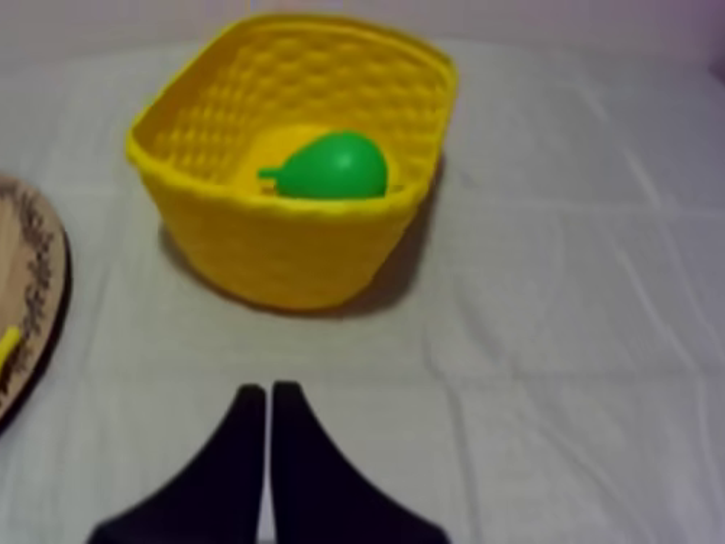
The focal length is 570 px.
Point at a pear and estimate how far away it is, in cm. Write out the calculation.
Position in the image: (330, 164)
Opposite edges: (280, 164), (387, 164)
Size in pixels = 387 − 280 = 107 px
Real size ≈ 7.6 cm
Distance from the camera = focal length × real size / size in pixels = 570 × 7.6 / 107 = 40.5 cm
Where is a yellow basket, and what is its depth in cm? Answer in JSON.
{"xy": [222, 238], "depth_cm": 30.8}
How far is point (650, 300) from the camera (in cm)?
35.8
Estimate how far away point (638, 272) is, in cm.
37.3
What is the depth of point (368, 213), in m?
0.27
